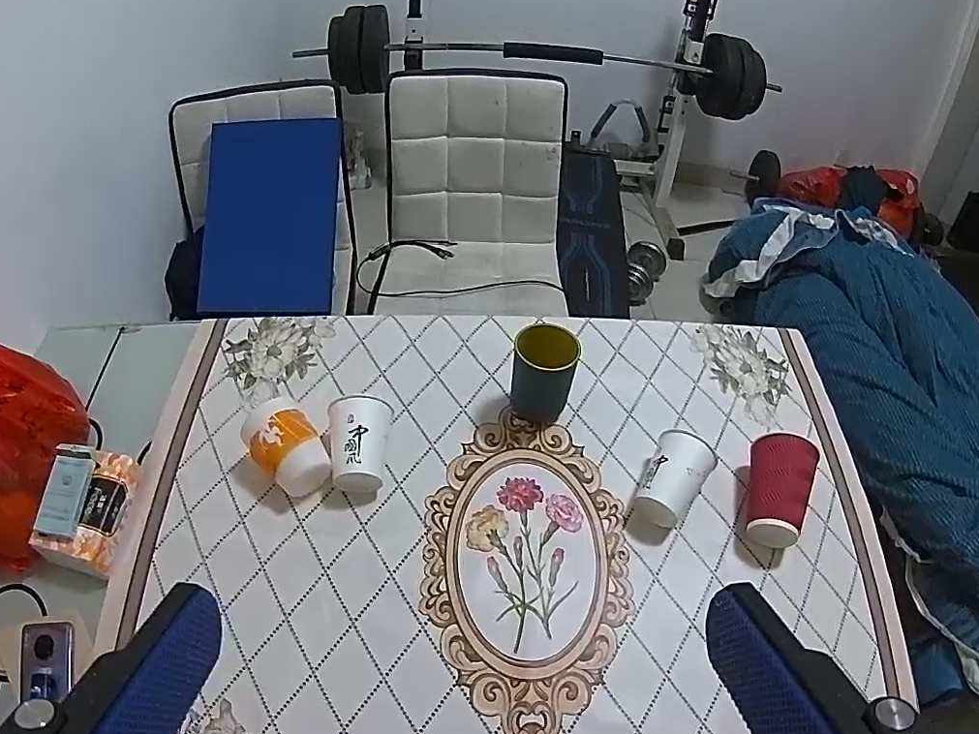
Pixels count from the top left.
Asked which side of the dark green cup @ (544, 360) the white cup @ (356, 421) is on, which answer would be a lie, left or right? right
Suppose a coordinate system puts the dark green cup @ (544, 360) at a lower x than the orange-and-white cup @ (281, 439). Toward which image side, right or left, does x increase? left
